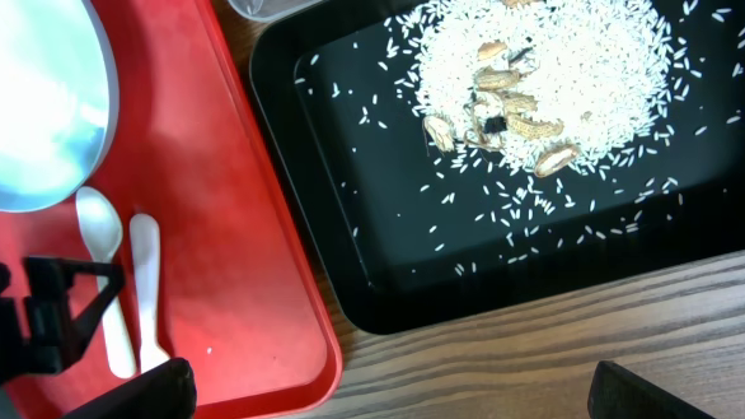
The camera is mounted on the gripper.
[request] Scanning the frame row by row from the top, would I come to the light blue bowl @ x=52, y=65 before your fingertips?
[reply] Yes.
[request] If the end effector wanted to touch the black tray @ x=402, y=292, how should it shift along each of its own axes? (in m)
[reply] right 0.006, down 0.086, forward 0.167
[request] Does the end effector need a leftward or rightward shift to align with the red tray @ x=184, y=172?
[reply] left
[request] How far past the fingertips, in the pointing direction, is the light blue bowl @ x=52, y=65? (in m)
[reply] 0.212
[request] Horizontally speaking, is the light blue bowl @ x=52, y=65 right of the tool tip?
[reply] No.
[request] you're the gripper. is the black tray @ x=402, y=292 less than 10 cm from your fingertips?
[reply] No.
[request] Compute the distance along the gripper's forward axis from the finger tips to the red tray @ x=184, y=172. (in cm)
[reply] 19.8
